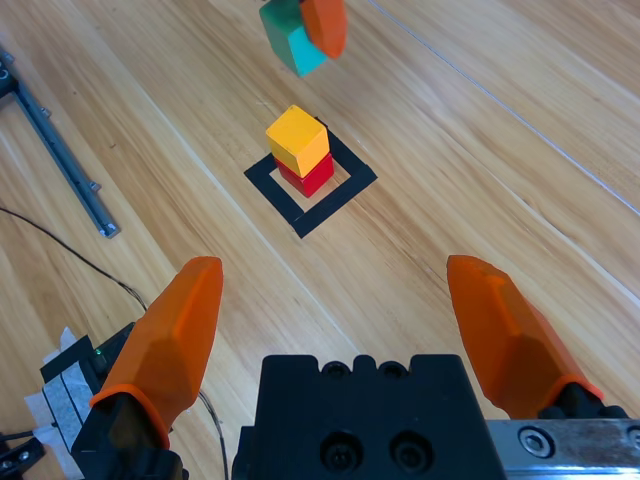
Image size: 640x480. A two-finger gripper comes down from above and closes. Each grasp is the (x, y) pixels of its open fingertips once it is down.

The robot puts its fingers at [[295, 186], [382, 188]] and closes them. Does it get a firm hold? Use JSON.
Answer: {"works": false, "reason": "slips"}

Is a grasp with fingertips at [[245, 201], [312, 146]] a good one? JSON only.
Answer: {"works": false, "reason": "finger_hits_object"}

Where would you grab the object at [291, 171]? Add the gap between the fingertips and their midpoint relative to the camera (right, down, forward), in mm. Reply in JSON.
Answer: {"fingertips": [[267, 176], [333, 122]], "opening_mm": 83, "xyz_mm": [-18, -94, 374]}

